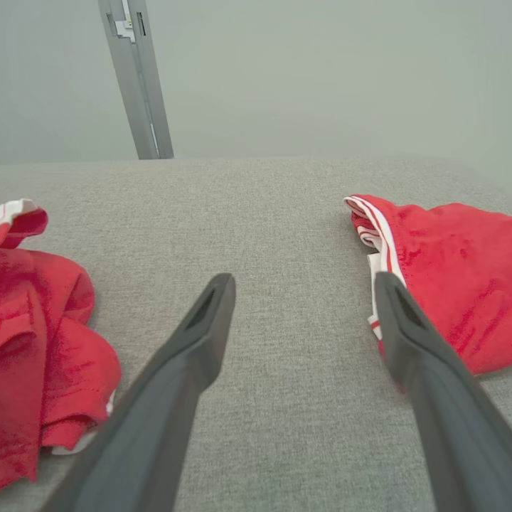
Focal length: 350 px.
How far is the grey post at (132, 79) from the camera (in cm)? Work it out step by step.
Actual size ~ 7.4 cm
Edges: (118, 82), (158, 75)
Size in the image = sqrt((158 - 118)**2 + (82 - 75)**2) = 41 px
Depth = focal length * actual size / size in the image = 350 * 7.4 / 41 = 63.2 cm
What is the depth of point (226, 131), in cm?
71.7
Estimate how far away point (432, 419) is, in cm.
6.7
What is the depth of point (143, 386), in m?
0.07
